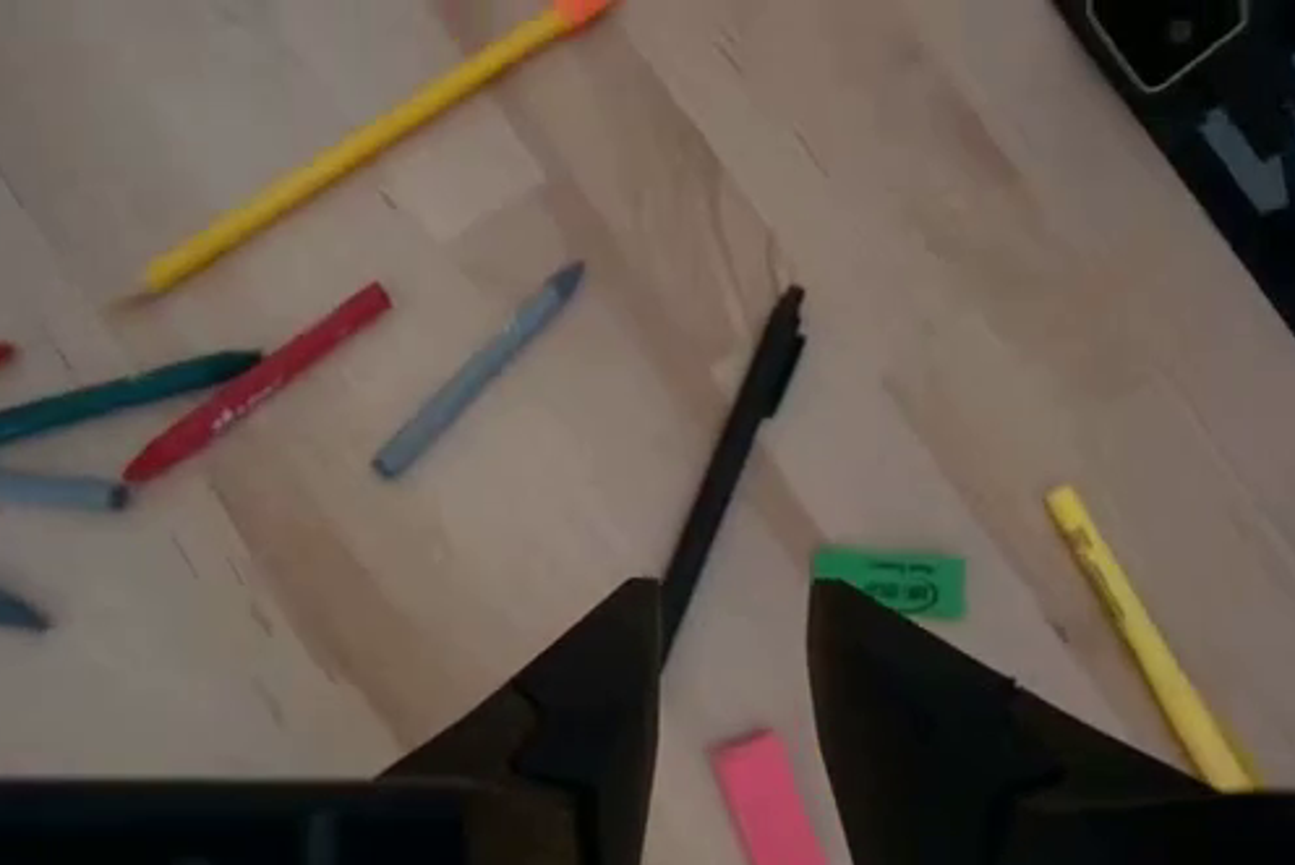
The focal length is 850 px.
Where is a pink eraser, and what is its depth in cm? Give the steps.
Pixel: (766, 816)
Opposite edges: (737, 833), (805, 808)
Size in the image = √((805 - 737)² + (833 - 808)²) = 72 px
Physical size ≈ 2.1 cm
Depth = focal length × physical size / size in the image = 850 × 2.1 / 72 = 24.8 cm
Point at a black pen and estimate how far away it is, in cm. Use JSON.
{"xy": [734, 471], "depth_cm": 26.1}
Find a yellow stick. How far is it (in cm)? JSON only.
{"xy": [1144, 665], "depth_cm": 27.5}
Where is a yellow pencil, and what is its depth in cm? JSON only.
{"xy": [358, 142], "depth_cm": 25.4}
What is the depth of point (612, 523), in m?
0.256
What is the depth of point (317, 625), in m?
0.236
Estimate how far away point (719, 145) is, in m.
0.282
